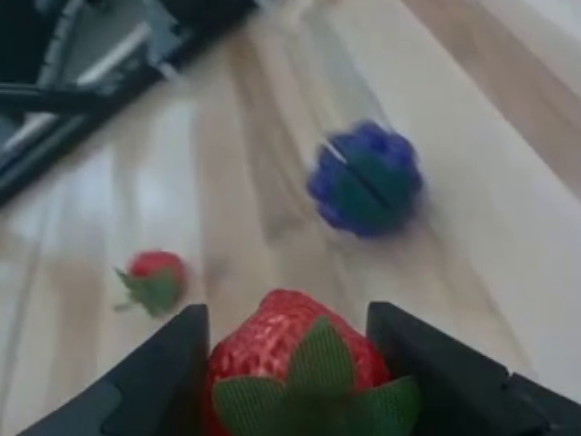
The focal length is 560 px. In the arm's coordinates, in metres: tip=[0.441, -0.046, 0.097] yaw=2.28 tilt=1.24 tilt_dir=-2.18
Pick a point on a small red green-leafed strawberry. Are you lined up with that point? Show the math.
Small red green-leafed strawberry: at (152, 277)
Going straight down, the gripper lands at: (291, 323)
Offset right in the picture ≈ -0.131 m
Offset up in the picture ≈ 0.136 m
Picture right, in the arm's axes = (cos(yaw), sin(yaw)) = (cos(2.28), sin(2.28)) = (-0.651, 0.759)
Picture up, in the arm's axes = (-sin(yaw), cos(yaw)) = (-0.759, -0.651)
Move = offset right · picture right + offset up · picture up = -0.131 · (-0.651, 0.759) + 0.136 · (-0.759, -0.651) = (-0.018, -0.188) m
Goal = tip + move = (0.441, -0.046) + (-0.018, -0.188) = (0.423, -0.234) m
Distance to move = √((-0.018)² + (-0.188)²) = 0.189 m
Lined up (within 0.02 m)? 0.189 ≥ 0.02, so no
